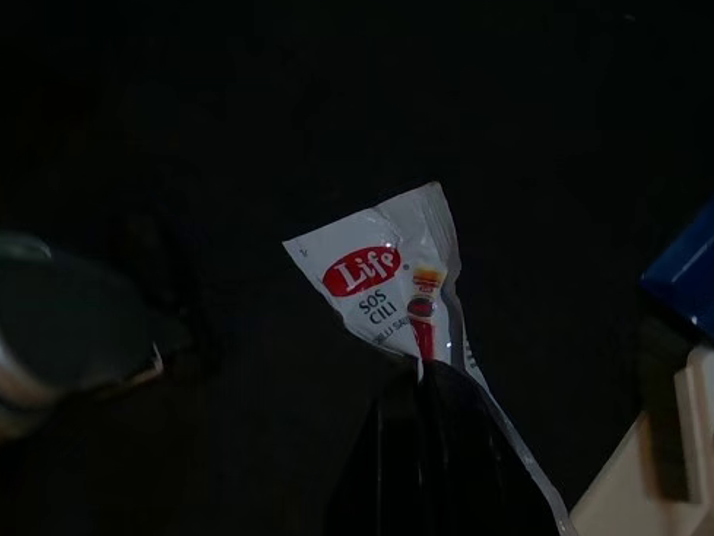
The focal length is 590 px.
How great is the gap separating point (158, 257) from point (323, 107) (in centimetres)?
22.6

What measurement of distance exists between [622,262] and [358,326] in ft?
1.842

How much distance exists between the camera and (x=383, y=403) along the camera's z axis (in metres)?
0.096

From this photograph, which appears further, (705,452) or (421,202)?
(705,452)

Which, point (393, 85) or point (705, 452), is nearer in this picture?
point (705, 452)

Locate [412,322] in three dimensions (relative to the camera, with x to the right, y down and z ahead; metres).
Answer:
(0.011, 0.011, 0.118)

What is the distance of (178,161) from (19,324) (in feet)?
1.183

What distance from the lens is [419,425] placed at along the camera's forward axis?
0.287 ft

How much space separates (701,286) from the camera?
601 millimetres

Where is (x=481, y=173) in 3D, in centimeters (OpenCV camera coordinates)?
(12.8, -9.7, 60.5)

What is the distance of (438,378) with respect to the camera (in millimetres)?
100

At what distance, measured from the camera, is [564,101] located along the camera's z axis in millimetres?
601

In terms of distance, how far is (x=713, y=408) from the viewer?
463mm

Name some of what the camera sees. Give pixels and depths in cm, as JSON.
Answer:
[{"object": "white chili-sauce sachet", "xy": [396, 281], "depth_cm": 12.1}]

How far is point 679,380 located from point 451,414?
1.581ft

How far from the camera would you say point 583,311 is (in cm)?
61.7

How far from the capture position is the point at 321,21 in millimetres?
582
